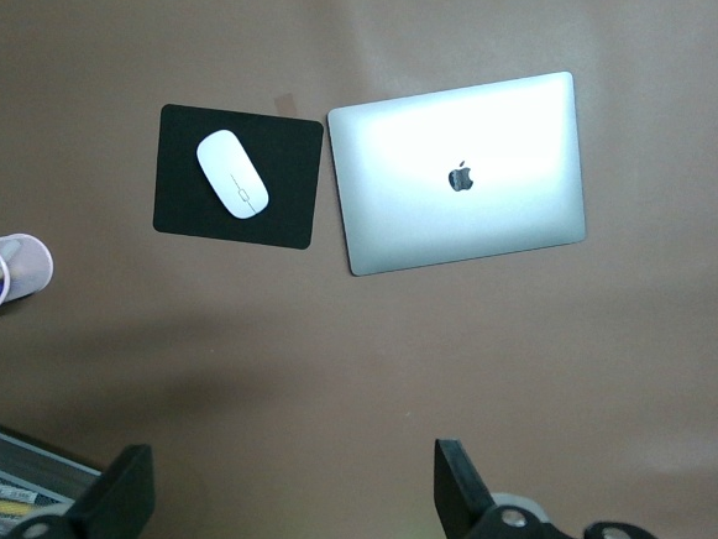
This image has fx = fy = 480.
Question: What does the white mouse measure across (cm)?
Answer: 5.7

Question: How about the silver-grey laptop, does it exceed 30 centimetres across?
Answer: no

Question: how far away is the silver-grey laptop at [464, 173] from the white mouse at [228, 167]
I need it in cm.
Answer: 29.5

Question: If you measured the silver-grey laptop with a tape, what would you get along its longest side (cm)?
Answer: 30.4

